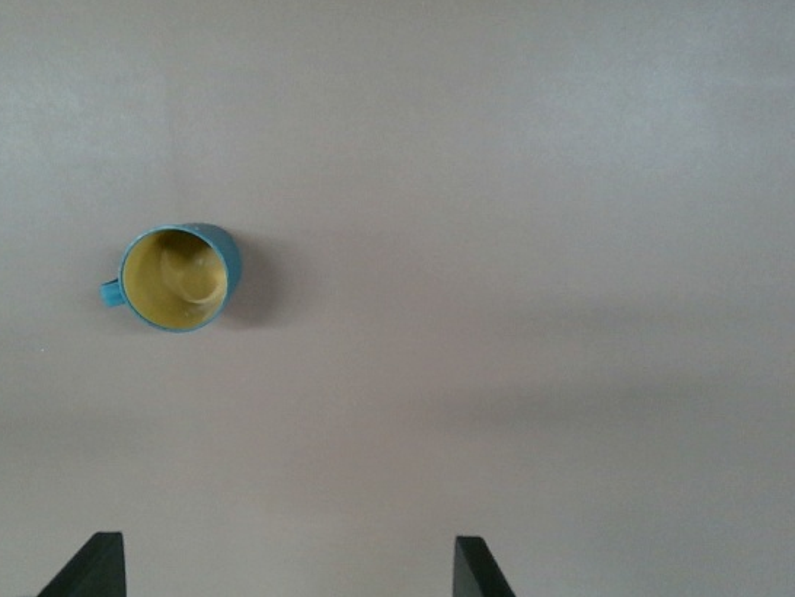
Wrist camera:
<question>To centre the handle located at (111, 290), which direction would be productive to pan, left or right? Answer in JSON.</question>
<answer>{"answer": "left"}</answer>
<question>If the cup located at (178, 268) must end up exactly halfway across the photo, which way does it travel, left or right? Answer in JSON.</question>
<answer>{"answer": "right"}</answer>
